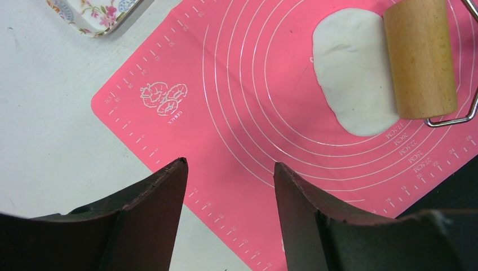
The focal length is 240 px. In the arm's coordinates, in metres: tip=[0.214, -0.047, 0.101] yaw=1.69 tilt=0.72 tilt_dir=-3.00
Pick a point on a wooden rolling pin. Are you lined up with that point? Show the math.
Wooden rolling pin: pixel (415, 18)
Going straight down, the gripper lands at: (235, 139)
Offset right in the picture ≈ 0.141 m
Offset up in the picture ≈ 0.103 m
Picture right, in the arm's axes = (cos(yaw), sin(yaw)) = (cos(1.69), sin(1.69)) = (-0.119, 0.993)
Picture up, in the arm's axes = (-sin(yaw), cos(yaw)) = (-0.993, -0.119)
Move = offset right × picture right + offset up × picture up = 0.141 × (-0.119, 0.993) + 0.103 × (-0.993, -0.119) = (-0.119, 0.128) m
Target = tip + move = (0.214, -0.047) + (-0.119, 0.128) = (0.095, 0.081) m
Distance to move = √((-0.119)² + 0.128²) = 0.175 m
Lined up (within 0.02 m)? 0.175 ≥ 0.02, so no
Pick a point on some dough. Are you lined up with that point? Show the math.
Dough: pixel (350, 52)
Going straight down, the gripper lands at: (235, 139)
Offset right in the picture ≈ 0.107 m
Offset up in the picture ≈ 0.084 m
Picture right, in the arm's axes = (cos(yaw), sin(yaw)) = (cos(1.69), sin(1.69)) = (-0.119, 0.993)
Picture up, in the arm's axes = (-sin(yaw), cos(yaw)) = (-0.993, -0.119)
Move = offset right × picture right + offset up × picture up = 0.107 × (-0.119, 0.993) + 0.084 × (-0.993, -0.119) = (-0.096, 0.096) m
Target = tip + move = (0.214, -0.047) + (-0.096, 0.096) = (0.118, 0.049) m
Distance to move = √((-0.096)² + 0.096²) = 0.136 m
Lined up (within 0.02 m)? 0.136 ≥ 0.02, so no
